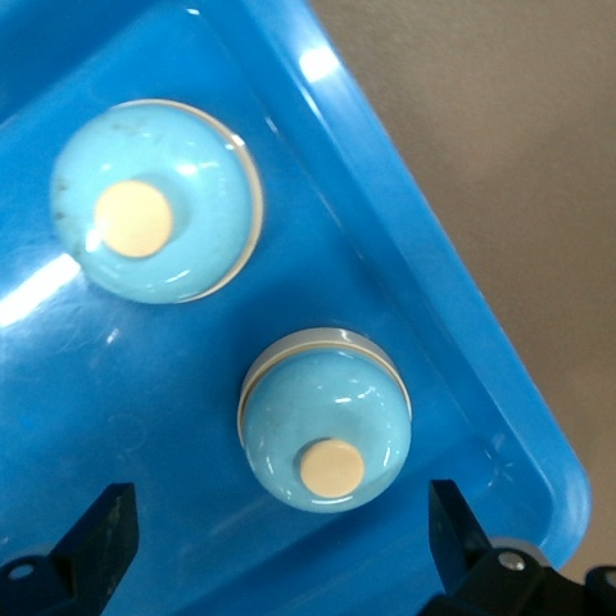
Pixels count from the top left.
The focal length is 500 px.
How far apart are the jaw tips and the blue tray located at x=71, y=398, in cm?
9 cm
